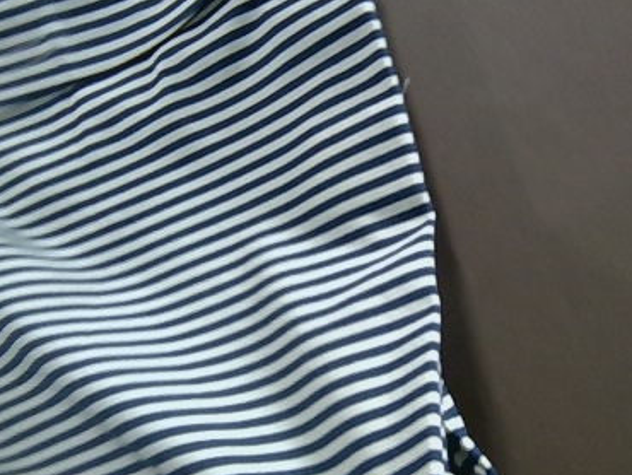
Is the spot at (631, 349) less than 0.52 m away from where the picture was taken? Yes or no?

Yes.

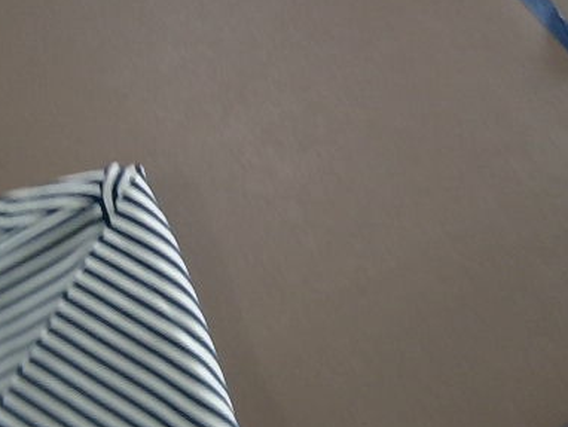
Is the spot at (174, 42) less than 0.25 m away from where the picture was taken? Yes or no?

No.

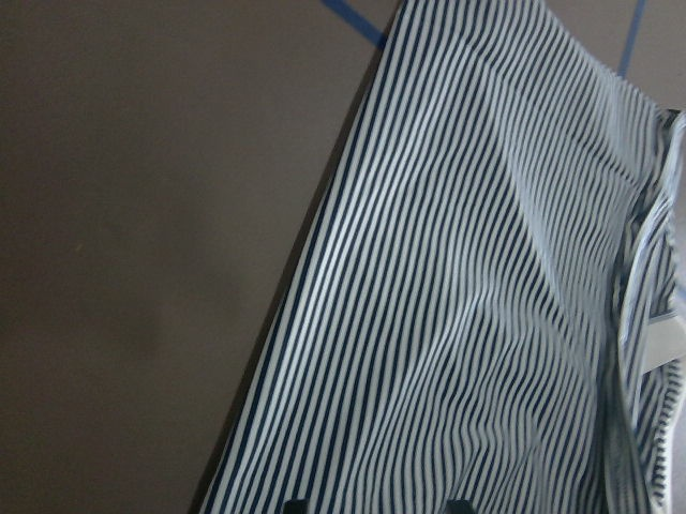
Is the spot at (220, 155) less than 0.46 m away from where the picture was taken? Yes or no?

Yes.

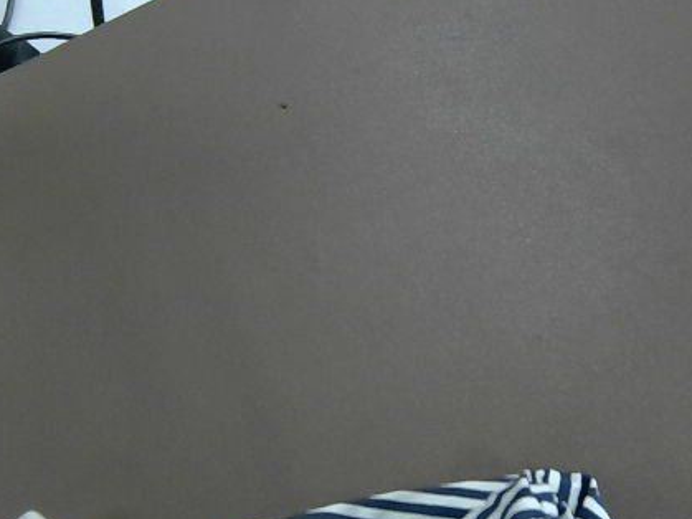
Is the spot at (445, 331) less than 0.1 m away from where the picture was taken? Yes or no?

No.

